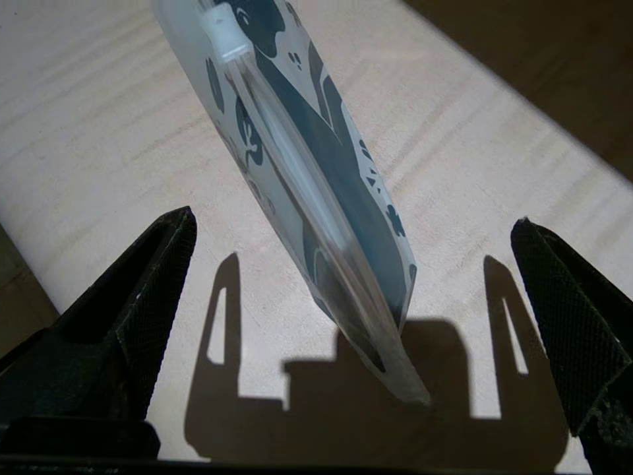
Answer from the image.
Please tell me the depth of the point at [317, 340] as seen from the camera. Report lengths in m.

approximately 0.154 m

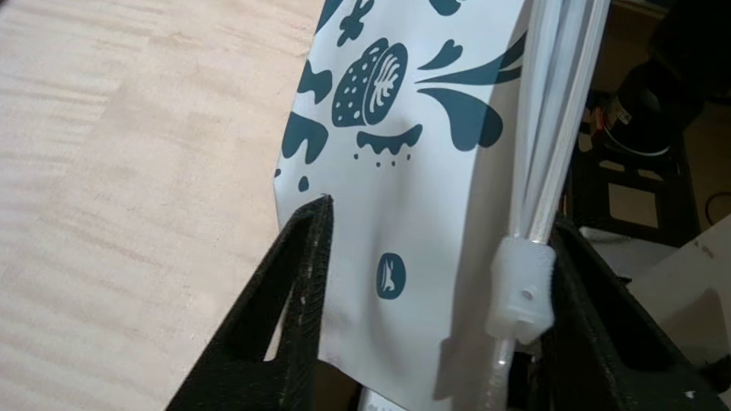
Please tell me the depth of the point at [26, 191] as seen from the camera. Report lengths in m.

approximately 0.232 m

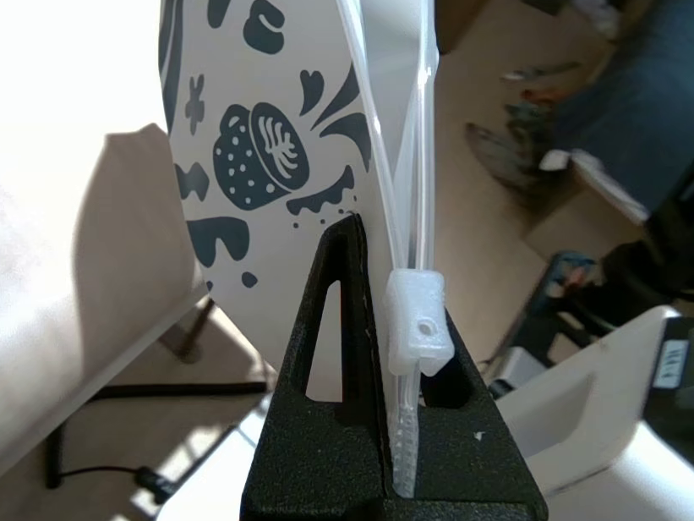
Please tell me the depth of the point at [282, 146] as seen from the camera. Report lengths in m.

approximately 0.144 m

